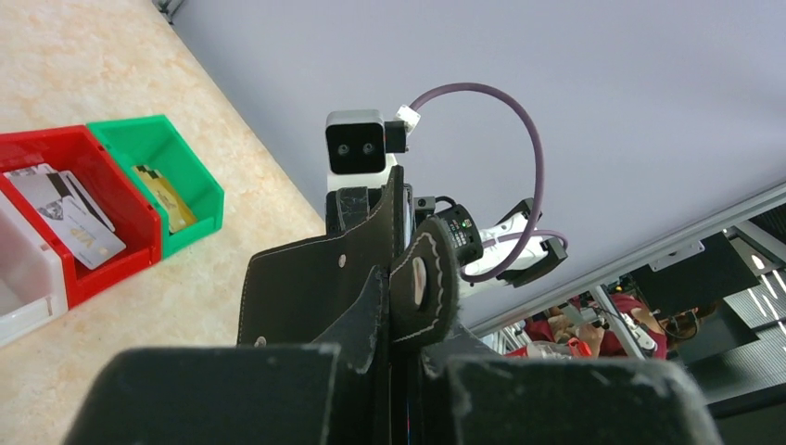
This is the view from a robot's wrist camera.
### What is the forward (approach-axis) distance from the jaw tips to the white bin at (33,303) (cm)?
10.3cm along the approach axis.

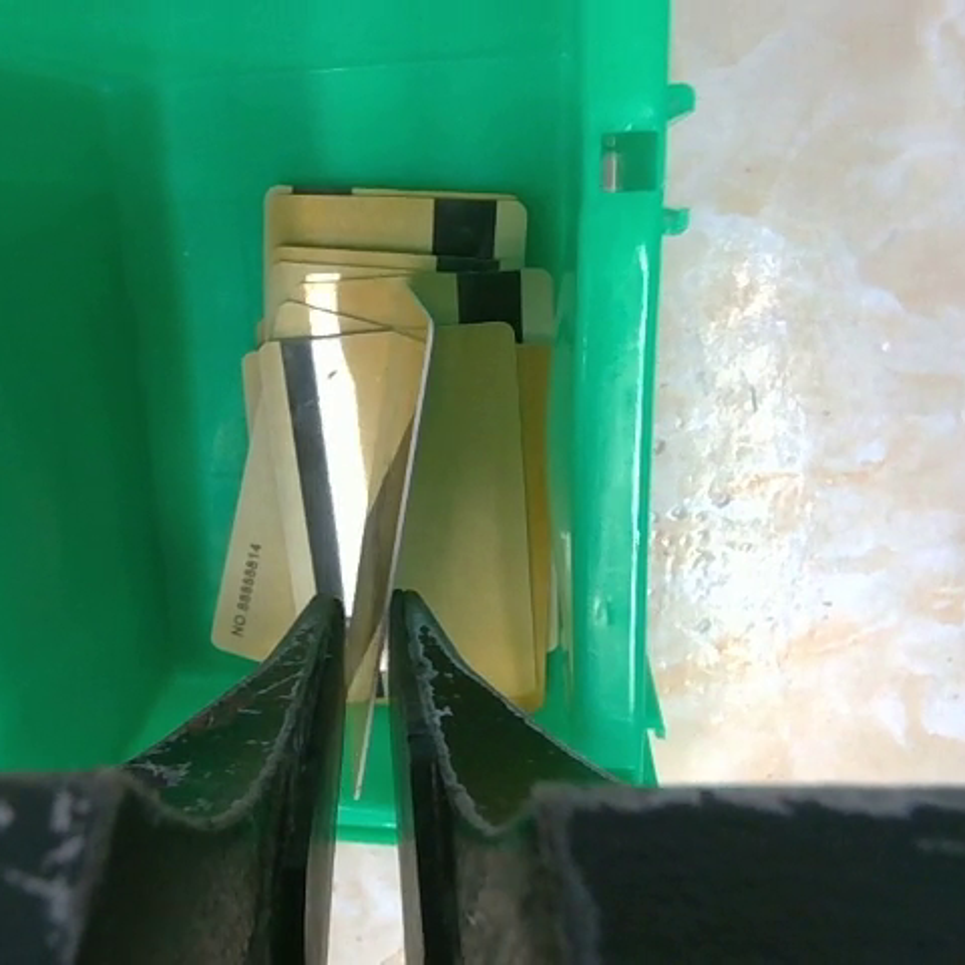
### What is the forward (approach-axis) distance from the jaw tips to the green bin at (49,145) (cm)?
7.7cm along the approach axis.

